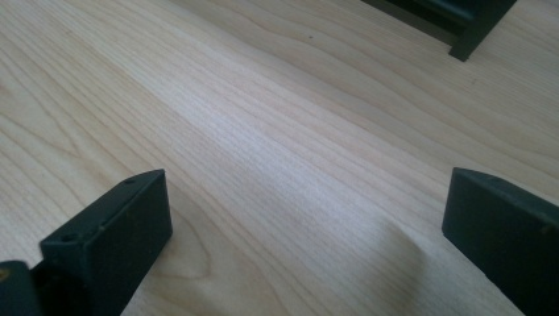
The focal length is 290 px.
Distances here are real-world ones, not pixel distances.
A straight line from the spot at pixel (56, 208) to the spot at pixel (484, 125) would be 20.6 centimeters long.
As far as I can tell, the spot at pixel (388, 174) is 13.4 centimeters from the camera.
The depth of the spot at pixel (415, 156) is 14.0 centimeters.
